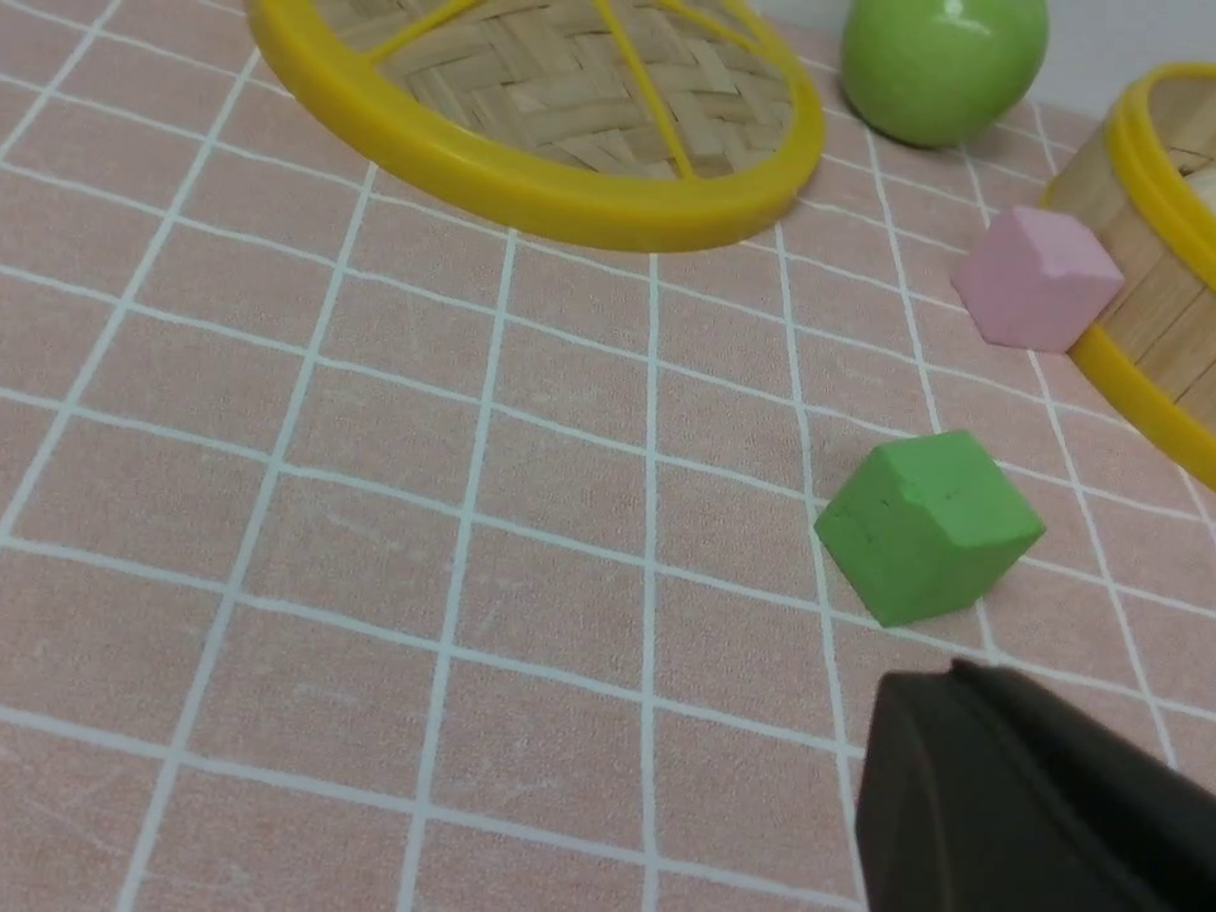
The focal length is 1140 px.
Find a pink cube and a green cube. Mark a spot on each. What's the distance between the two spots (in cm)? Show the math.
Pink cube: pixel (1036, 278), depth ≈ 37.8 cm
Green cube: pixel (925, 525), depth ≈ 27.2 cm
Gap across the image ≈ 10.7 cm
Depth gap = 37.8 − 27.2 = 10.6 cm
Straight-line distance = √(gap across the image² + depth gap²) = √(10.7² + 10.6²) = 15.1 cm
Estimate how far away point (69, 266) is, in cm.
28.0
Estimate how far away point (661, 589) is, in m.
0.272
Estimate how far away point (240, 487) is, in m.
0.252
